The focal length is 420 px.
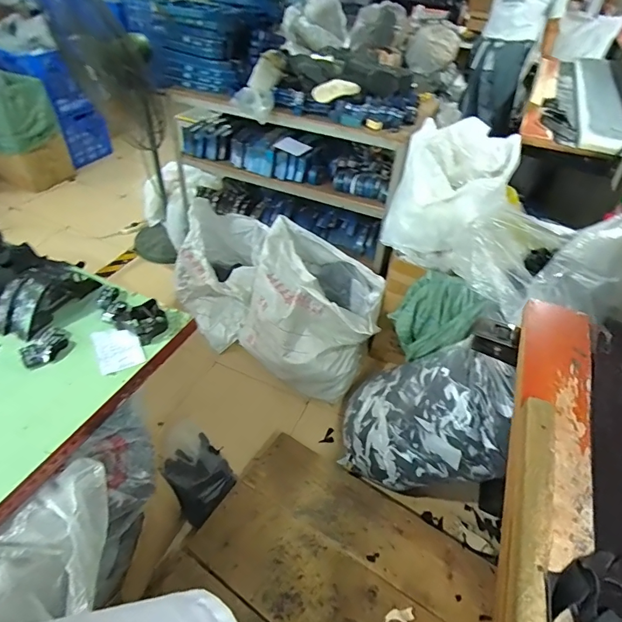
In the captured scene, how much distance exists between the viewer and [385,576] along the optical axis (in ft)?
4.155

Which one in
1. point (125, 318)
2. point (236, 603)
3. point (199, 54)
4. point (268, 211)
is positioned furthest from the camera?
point (268, 211)

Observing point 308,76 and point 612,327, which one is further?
point 308,76

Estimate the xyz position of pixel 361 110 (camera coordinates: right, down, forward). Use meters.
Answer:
(0.190, -0.756, 1.568)

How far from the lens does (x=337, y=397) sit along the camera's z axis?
1.867 meters

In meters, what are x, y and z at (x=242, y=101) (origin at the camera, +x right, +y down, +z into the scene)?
(-0.278, -0.857, 1.699)

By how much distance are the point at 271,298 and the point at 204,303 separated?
381 millimetres

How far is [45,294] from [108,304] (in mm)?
145

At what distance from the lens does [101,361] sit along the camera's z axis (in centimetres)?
100.3

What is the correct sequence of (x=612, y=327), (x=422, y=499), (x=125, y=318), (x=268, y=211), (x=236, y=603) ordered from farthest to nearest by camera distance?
(x=268, y=211)
(x=422, y=499)
(x=236, y=603)
(x=125, y=318)
(x=612, y=327)

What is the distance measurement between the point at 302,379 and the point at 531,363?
1.143 meters

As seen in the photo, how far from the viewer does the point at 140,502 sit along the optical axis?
975mm

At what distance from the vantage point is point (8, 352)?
94.3 cm

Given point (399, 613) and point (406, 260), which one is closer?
point (399, 613)

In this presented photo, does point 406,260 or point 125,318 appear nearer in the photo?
point 125,318

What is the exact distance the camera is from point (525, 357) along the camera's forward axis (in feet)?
2.474

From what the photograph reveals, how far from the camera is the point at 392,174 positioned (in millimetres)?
1635

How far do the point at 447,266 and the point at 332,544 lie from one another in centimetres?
105.8

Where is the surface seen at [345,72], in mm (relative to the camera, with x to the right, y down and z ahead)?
(144, -990, 1728)

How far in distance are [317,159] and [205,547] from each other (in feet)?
4.959

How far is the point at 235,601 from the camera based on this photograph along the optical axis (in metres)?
1.176

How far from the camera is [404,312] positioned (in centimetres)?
166.6

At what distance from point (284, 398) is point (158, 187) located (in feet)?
4.753
